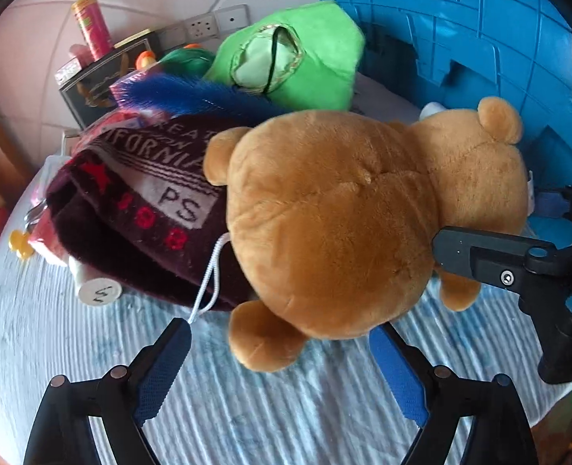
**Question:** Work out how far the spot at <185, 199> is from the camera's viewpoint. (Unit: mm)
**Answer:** Around 156 mm.

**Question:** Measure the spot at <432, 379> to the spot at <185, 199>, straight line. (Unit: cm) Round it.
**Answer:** They're about 17 cm apart.

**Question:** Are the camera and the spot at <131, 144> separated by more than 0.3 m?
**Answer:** No

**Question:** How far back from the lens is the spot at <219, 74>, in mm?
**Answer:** Estimated at 251 mm.

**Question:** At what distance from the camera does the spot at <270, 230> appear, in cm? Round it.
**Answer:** 10 cm from the camera.

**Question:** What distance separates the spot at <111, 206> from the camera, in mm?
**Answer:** I'd estimate 153 mm.

